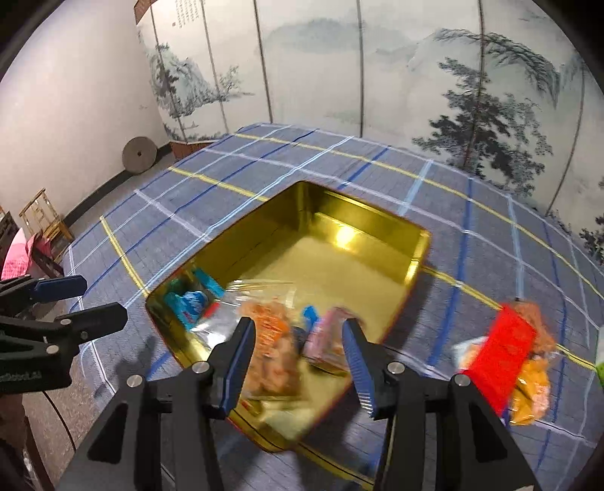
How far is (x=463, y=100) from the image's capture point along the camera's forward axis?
20.40 inches

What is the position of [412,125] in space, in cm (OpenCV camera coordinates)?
(47.1, -55.6, 74.6)

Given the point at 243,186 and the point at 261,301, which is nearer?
the point at 261,301

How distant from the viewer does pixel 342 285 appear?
23.3 cm

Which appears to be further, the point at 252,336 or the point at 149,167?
the point at 149,167

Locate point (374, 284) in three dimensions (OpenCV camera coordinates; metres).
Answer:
(0.079, 0.023, 0.230)

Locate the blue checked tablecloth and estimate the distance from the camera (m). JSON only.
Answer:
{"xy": [472, 227], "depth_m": 0.276}

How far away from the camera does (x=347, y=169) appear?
1.299ft

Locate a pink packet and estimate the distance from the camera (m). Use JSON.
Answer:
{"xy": [327, 336], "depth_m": 0.166}

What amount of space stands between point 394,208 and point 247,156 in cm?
33.6

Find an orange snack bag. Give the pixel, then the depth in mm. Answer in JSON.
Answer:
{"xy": [274, 351], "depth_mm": 149}

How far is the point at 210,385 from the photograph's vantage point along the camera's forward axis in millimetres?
68

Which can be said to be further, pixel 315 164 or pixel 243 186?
pixel 315 164

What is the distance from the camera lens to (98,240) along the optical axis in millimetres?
335

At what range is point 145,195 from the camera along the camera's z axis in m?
0.415

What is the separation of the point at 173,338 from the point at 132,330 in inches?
2.70

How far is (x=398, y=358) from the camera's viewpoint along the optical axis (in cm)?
17.4

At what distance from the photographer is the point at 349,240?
0.273 meters

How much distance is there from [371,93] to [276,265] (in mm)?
937

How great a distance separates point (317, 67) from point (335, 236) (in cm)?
97.8
